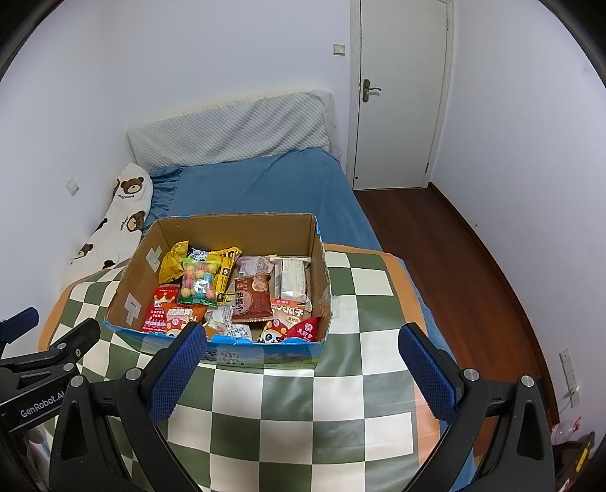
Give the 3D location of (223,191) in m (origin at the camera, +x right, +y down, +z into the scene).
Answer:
(-0.470, -0.381, 1.290)

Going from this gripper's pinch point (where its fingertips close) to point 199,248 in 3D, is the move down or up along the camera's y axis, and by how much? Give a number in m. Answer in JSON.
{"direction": "up", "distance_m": 0.055}

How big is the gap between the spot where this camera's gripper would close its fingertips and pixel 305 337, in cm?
22.0

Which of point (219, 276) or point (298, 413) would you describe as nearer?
point (298, 413)

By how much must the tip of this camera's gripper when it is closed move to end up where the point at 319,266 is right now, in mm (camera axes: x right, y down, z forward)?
(25, -21, 252)

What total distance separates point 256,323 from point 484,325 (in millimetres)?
1441

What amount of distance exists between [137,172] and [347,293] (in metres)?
1.59

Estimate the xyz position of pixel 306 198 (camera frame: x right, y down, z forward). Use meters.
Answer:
(0.016, -0.308, 1.213)

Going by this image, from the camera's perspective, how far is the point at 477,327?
109.1cm

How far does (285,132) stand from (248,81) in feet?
1.51

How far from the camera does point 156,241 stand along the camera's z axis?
42.4 cm

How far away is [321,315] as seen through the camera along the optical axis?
1.113 feet

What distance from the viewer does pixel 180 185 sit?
1.36m

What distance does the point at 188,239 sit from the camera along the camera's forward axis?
18.12 inches

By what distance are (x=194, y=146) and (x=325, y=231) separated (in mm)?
1173

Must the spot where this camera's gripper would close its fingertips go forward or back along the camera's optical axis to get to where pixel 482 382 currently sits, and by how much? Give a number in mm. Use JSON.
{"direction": "back", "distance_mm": 72}

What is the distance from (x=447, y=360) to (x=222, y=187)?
4.694 ft

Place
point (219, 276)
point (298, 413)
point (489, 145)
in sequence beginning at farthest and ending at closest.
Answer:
1. point (489, 145)
2. point (219, 276)
3. point (298, 413)

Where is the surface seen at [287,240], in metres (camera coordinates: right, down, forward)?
(-0.032, -0.032, 0.474)

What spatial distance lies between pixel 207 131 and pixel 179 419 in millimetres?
1651

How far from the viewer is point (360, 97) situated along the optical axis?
130.3 centimetres

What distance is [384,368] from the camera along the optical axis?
0.34 metres

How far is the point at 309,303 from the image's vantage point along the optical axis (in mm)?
407

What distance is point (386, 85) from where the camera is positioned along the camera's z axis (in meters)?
1.23

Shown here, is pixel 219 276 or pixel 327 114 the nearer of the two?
pixel 219 276

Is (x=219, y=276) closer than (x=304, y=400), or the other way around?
(x=304, y=400)

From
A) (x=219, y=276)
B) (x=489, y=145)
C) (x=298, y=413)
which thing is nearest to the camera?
(x=298, y=413)
